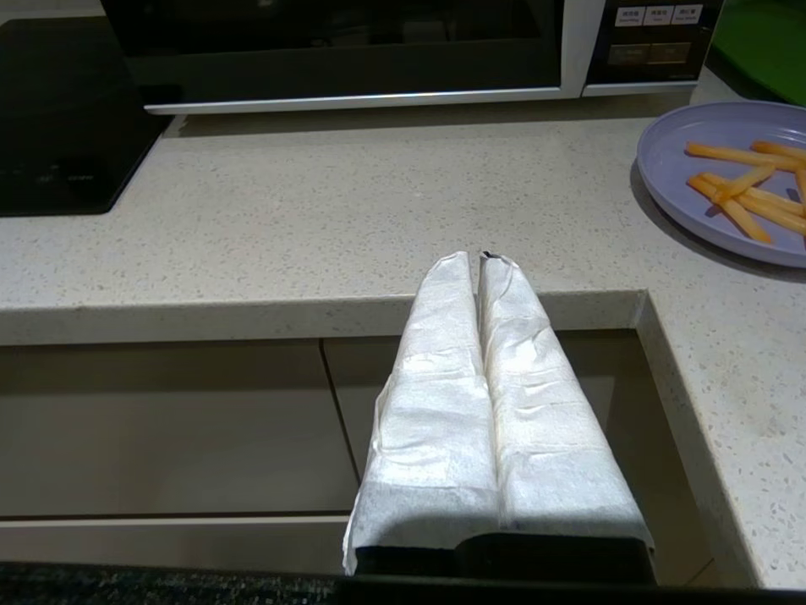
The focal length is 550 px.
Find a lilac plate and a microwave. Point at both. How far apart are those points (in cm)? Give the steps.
Lilac plate: at (728, 123), depth: about 43.9 cm
Microwave: at (228, 53), depth: about 44.5 cm
Offset across the image: about 41.2 cm
Depth offset = 44.5 - 43.9 = 0.6 cm
Straight-line distance = sqrt(offset across the image^2 + depth offset^2) = sqrt(41.2^2 + 0.6^2) = 41.2 cm
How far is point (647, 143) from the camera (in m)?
0.406
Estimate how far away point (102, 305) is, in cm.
35.8
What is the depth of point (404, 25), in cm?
43.1
